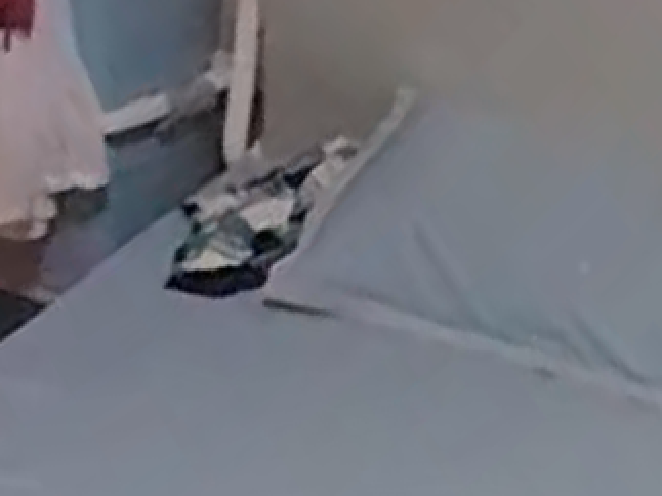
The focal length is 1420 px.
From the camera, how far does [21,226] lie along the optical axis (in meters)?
2.039

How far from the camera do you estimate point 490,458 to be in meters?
1.662

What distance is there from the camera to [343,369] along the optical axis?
5.602ft

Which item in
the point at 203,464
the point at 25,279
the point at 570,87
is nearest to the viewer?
the point at 203,464

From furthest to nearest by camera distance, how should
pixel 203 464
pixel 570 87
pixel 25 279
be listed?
pixel 25 279, pixel 570 87, pixel 203 464

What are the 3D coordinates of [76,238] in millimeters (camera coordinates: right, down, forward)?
(-365, -13, 2027)

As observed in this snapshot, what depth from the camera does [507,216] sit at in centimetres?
177.6

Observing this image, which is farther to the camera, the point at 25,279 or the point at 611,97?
the point at 25,279

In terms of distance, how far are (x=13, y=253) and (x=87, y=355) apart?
45.4 cm

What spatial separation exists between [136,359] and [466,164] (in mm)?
485

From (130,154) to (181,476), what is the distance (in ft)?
1.730

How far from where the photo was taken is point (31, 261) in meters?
2.100

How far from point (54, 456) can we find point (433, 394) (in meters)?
0.456

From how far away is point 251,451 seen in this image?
1.687m

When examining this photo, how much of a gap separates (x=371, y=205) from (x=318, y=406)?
28.4cm

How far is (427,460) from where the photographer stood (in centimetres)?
167.2

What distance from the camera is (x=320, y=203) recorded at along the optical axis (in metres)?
1.850

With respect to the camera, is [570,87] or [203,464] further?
[570,87]

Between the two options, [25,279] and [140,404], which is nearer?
[140,404]

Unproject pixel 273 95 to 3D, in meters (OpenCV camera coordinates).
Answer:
(-0.084, -0.222, 2.070)

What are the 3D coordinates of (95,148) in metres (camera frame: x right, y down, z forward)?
(-0.327, -0.138, 1.965)

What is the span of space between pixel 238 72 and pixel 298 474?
2.101 ft

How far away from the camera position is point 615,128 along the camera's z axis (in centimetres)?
177.7
